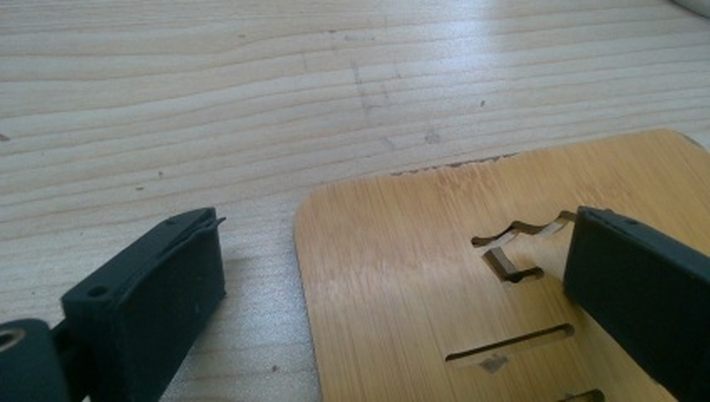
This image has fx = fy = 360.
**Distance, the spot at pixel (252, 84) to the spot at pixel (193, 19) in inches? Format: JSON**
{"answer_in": 1.7}

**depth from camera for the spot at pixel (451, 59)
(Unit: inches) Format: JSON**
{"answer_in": 5.8}

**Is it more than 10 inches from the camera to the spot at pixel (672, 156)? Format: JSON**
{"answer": false}

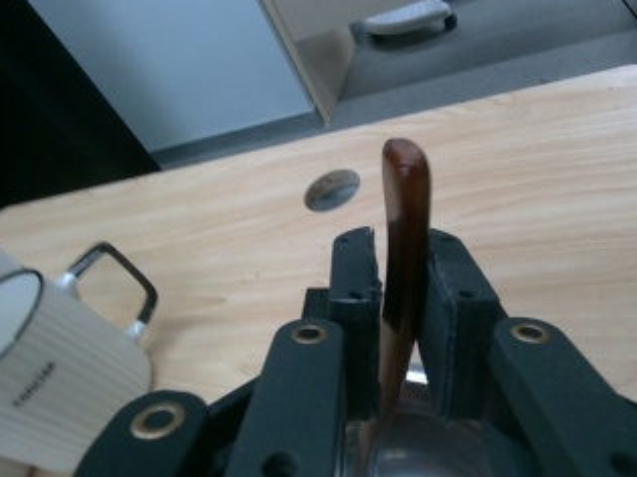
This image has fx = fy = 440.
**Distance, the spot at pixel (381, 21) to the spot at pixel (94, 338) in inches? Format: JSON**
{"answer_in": 74.0}

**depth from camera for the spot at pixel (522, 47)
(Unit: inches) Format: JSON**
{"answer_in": 56.1}

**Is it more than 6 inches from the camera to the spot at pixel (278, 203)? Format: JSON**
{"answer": true}

